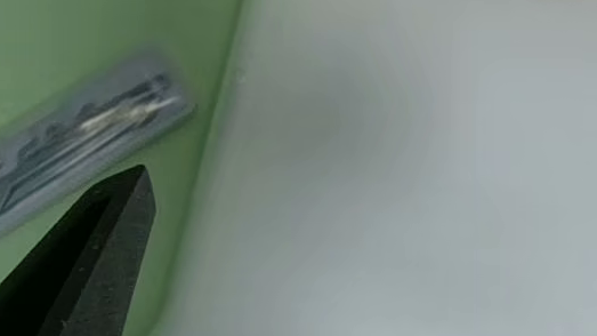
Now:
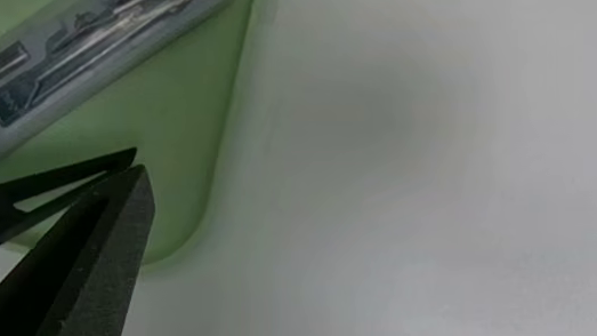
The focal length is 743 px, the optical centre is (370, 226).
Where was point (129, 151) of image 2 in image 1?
hidden
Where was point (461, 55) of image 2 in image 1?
[402, 166]
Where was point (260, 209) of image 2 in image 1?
[216, 307]
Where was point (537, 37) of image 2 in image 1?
[470, 150]
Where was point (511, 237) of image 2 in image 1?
[448, 332]
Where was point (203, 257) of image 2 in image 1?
out of view
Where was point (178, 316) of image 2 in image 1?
out of view
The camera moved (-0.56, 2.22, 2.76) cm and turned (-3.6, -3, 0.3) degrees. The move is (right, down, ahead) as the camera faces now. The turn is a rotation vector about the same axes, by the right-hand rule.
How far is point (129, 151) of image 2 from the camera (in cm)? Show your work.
Match in image 1: hidden, so can't triangulate
Depth ≈ 29.7 cm
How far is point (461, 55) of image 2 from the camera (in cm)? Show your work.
Match in image 1: (402, 166)
Lens distortion: small
Without the rotation = (402, 166) rotated by (3.6, 3, -0.3) degrees = (441, 118)
Parallax in y = 118 - 55 = 63 px
Pixels from centre = 118 - 226 = -108 px
Depth = (focal length * move down - pixels from centre * move ahead) / parallax = (743 * 2.22 - (-108) * 2.76) / 63 = (1649.46 - (-298.08)) / 63 = 1947.54 / 63 = 30.9 cm
